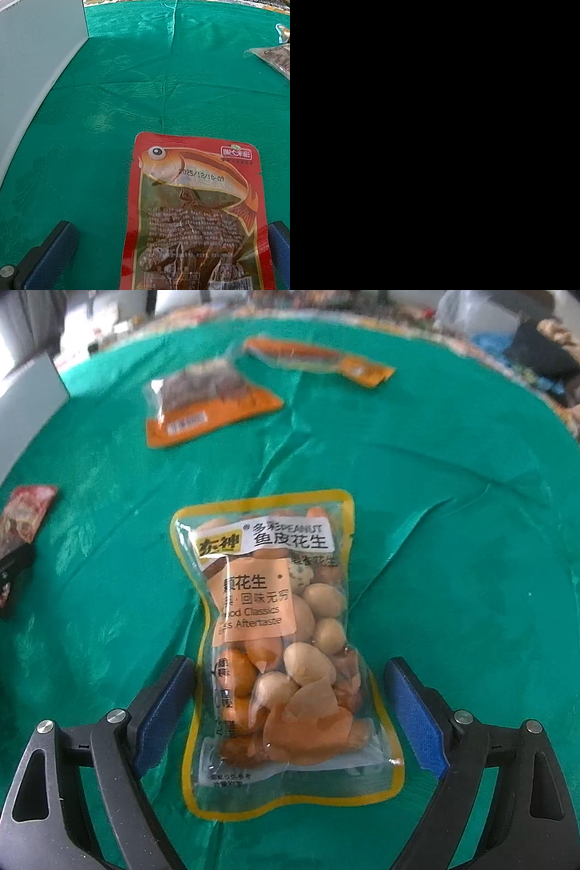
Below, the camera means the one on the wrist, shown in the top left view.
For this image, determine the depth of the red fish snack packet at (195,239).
It's roughly 8.9cm from the lens.

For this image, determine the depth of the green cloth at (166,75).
It's roughly 20.0cm from the lens.

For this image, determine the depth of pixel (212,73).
It's roughly 19.8cm from the lens.

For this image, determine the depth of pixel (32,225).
It's roughly 11.7cm from the lens.

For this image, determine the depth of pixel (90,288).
It's roughly 9.3cm from the lens.

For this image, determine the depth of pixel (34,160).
It's roughly 15.0cm from the lens.

